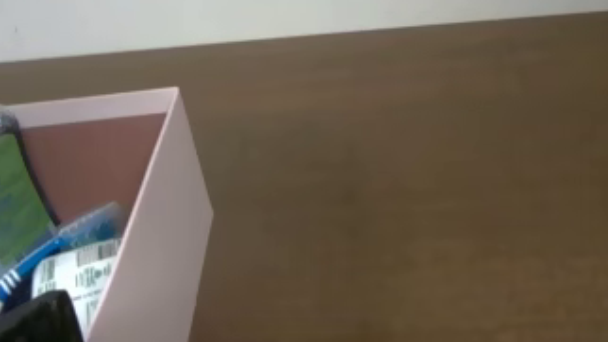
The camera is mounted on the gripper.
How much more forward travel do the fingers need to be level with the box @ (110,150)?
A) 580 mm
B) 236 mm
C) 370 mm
B
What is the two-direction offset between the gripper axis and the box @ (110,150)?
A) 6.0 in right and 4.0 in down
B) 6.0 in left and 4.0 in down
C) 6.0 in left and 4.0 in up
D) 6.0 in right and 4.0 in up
B
